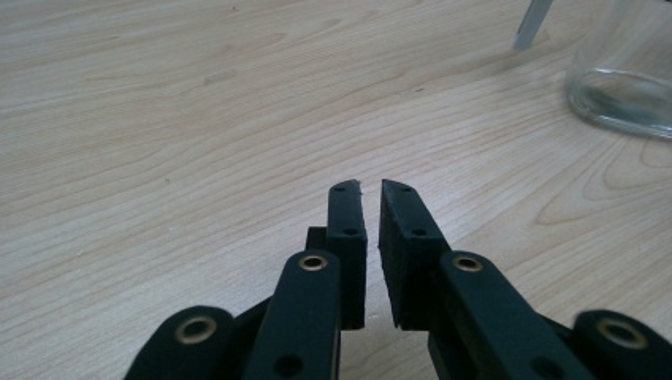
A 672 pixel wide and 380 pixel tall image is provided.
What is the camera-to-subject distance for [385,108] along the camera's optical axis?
0.674ft

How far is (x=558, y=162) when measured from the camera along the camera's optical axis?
6.89 inches

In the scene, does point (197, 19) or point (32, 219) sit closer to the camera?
point (32, 219)

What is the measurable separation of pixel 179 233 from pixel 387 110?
131 millimetres

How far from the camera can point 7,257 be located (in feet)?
0.47

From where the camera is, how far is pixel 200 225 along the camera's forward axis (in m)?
0.15

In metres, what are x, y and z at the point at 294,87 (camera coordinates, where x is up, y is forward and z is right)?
(0.067, 0.220, -0.028)

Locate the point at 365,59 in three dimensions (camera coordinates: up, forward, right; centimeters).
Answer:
(9.4, 24.2, 2.0)

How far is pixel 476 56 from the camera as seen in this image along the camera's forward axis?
0.24 metres

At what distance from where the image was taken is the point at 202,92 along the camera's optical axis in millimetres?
218

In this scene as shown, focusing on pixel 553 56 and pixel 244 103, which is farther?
pixel 553 56

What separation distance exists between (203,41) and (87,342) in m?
0.22

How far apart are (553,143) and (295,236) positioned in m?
0.15

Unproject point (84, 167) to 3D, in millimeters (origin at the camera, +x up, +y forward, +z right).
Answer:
(13, 177, -132)

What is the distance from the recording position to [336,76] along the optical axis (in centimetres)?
22.8

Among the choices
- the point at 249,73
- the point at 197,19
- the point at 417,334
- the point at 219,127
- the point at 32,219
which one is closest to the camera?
the point at 417,334

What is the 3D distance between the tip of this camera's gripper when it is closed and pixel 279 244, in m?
0.05

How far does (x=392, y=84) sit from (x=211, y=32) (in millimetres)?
156

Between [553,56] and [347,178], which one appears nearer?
[347,178]

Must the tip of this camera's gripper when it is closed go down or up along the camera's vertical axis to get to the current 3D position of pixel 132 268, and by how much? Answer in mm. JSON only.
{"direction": "down", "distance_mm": 26}

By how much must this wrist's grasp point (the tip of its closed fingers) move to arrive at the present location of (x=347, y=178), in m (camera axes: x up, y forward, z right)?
(0.012, 0.058, -0.004)

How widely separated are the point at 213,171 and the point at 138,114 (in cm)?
7.4

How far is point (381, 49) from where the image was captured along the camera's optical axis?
0.821 feet

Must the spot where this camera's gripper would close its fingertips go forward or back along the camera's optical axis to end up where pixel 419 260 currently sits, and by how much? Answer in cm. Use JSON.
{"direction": "back", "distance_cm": 3.6}

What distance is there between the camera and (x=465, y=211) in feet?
0.51

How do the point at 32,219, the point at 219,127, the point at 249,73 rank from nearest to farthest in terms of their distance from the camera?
the point at 32,219 → the point at 219,127 → the point at 249,73
